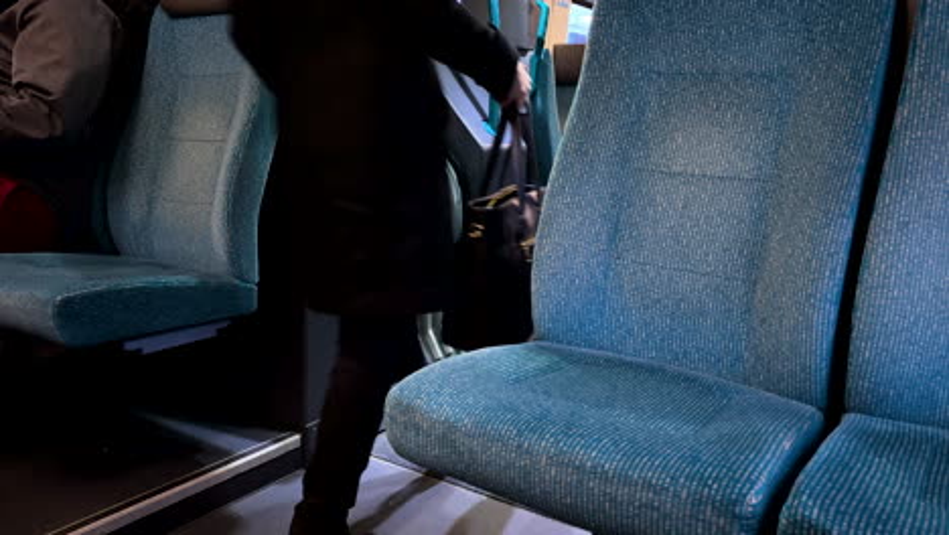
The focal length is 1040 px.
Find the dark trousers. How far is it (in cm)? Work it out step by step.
Position in the image: (357, 404)
Opposite edges: (321, 509), (390, 317)
Size in the image = √((390 − 321)² + (509 − 317)²) = 204 px
Real size ≈ 39.1 cm
Distance = focal length × real size ÷ size in the image = 1040 × 39.1 ÷ 204 = 199.3 cm
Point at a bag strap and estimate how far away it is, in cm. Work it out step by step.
Position in the image: (514, 155)
Opposite edges: (518, 110), (522, 209)
Size in the image = √((522 − 518)² + (209 − 110)²) = 99 px
Real size ≈ 19.5 cm
Distance = focal length × real size ÷ size in the image = 1040 × 19.5 ÷ 99 = 204.8 cm
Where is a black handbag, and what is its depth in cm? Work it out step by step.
Position in the image: (497, 248)
Opposite edges: (479, 347), (520, 112)
Size in the image = √((520 − 479)² + (347 − 112)²) = 239 px
Real size ≈ 48.8 cm
Distance = focal length × real size ÷ size in the image = 1040 × 48.8 ÷ 239 = 212.4 cm
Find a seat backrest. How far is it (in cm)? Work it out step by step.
Position in the image: (193, 153)
Opposite edges: (189, 268), (201, 17)
Size in the image = √((201 − 189)² + (268 − 17)²) = 251 px
Real size ≈ 60.6 cm
Distance = focal length × real size ÷ size in the image = 1040 × 60.6 ÷ 251 = 251.1 cm
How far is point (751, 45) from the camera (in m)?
1.735
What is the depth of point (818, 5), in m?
1.670
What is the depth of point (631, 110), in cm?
181.7
